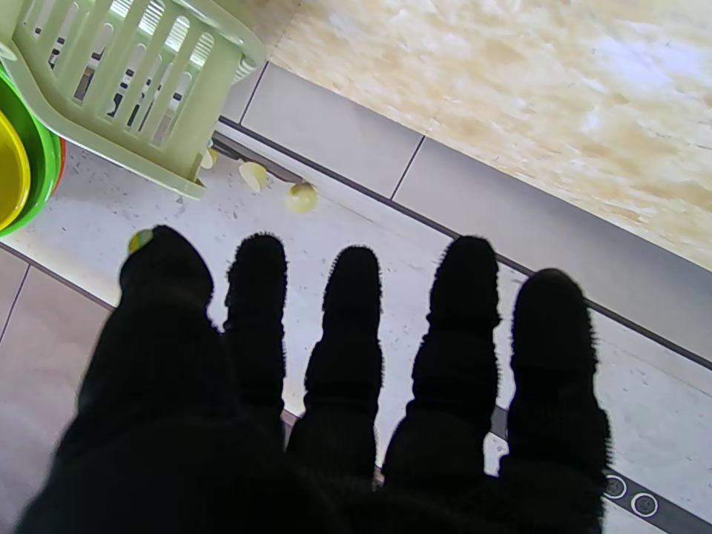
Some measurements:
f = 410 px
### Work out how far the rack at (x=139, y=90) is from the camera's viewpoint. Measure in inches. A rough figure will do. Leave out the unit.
12

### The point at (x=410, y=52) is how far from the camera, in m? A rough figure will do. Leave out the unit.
0.34

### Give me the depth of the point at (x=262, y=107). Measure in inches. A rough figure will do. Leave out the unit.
22

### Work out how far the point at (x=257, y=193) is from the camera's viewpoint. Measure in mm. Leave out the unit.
560

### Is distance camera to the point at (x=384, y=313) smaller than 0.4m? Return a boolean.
False

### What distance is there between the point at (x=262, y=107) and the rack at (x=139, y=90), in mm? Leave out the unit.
265

